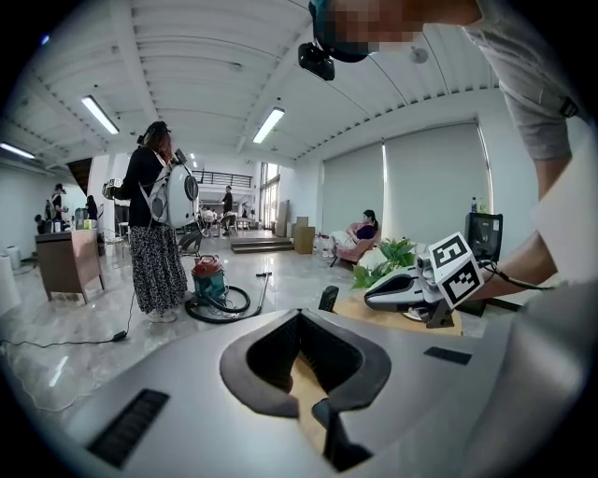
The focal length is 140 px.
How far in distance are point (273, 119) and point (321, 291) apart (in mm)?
2739

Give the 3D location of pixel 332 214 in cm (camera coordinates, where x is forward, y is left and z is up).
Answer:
(351.0, -89.0, 67.6)

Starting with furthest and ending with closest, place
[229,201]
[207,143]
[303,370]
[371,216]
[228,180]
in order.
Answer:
[228,180] > [229,201] > [207,143] > [371,216] > [303,370]

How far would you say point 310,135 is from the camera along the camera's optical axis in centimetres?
286.9

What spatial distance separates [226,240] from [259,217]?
8.356 ft

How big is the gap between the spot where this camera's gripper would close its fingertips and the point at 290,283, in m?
1.84

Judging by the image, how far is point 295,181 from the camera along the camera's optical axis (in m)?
4.39

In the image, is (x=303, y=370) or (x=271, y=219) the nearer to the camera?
(x=303, y=370)

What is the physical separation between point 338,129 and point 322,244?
8.701 ft

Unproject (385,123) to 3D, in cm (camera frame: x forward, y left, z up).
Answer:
(184.2, -157.6, 210.0)

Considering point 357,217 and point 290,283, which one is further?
point 357,217

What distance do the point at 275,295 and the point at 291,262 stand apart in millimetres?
1323

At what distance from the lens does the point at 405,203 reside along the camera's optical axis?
2050mm

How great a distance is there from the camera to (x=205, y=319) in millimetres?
939

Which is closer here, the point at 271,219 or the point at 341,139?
the point at 341,139

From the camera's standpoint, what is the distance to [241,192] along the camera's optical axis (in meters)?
5.89

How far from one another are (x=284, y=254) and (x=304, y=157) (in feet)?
9.57

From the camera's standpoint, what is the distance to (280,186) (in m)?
5.18

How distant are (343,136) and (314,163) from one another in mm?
1129

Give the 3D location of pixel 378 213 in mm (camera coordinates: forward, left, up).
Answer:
(2490, -1583, 532)

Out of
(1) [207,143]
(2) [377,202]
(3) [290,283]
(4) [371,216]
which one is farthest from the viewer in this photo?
(1) [207,143]

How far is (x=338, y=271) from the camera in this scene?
7.933 ft

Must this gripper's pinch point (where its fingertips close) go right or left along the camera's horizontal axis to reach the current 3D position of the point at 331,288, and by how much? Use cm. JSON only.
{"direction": "right", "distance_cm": 6.9}

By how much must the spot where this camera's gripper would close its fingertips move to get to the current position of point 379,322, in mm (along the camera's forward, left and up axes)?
(334, -303, -257)

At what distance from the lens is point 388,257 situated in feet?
1.82

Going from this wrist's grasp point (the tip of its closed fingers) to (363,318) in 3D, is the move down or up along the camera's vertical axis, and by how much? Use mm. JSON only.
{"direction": "down", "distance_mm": 250}

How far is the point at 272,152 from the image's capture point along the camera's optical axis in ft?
12.33
